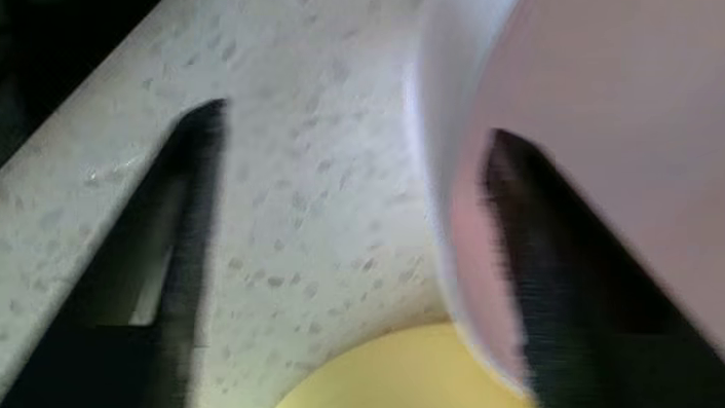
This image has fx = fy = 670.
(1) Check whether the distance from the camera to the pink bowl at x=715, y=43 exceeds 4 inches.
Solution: Yes.
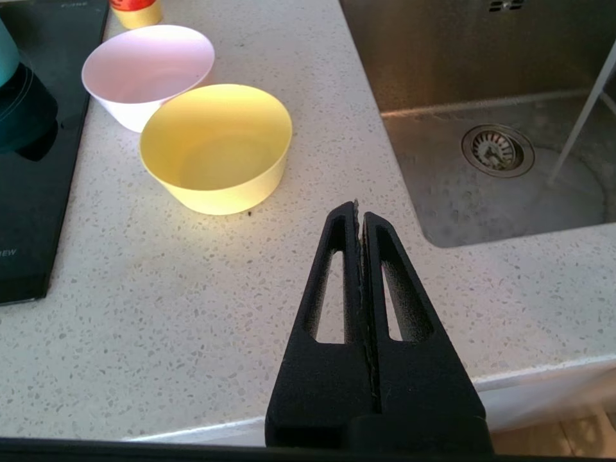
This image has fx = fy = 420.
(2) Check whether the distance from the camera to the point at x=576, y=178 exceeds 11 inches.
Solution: Yes.
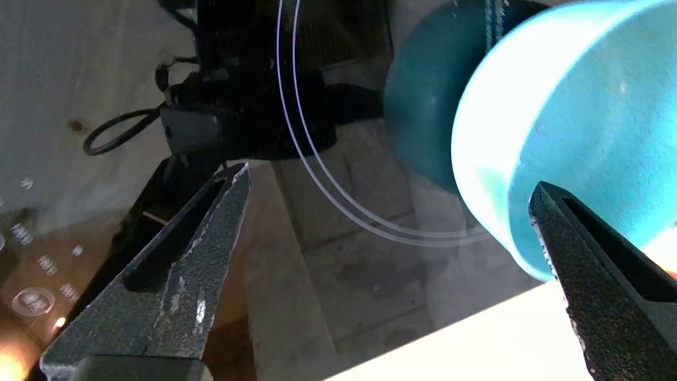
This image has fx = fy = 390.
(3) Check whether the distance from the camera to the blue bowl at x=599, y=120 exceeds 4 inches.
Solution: Yes.
